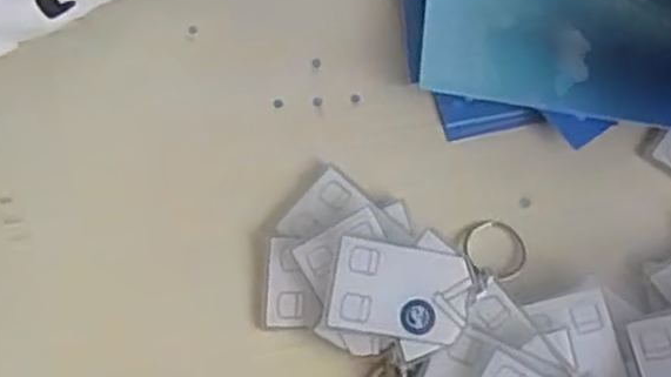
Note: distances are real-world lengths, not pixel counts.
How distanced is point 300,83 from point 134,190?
0.082 m

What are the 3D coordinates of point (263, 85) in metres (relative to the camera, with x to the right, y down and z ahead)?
(-0.031, -0.044, 0.374)

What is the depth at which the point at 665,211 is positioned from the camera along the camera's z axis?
0.360m

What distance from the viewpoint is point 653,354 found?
318mm

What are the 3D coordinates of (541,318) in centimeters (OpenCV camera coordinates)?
(7.4, 4.7, 32.9)

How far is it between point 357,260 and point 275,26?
11.4cm

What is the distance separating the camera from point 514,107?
36.1 cm

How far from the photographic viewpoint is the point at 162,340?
33.6cm

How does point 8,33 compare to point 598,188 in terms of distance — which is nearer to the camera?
point 8,33

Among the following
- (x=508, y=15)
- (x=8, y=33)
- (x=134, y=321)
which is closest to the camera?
(x=8, y=33)

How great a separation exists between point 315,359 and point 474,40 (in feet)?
0.466

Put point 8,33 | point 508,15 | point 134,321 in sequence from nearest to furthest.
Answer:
point 8,33, point 134,321, point 508,15

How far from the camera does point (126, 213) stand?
0.350m

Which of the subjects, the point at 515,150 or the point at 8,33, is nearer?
the point at 8,33

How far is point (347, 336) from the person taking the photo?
327 millimetres

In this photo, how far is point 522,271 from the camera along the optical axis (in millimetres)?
350

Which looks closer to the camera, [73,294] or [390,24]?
[73,294]

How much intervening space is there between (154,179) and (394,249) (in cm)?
10.2

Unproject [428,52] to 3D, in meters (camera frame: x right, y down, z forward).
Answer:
(0.037, -0.055, 0.357)

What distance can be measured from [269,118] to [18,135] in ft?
0.336

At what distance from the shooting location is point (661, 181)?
0.364m

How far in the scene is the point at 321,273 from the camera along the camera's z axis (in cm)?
33.4
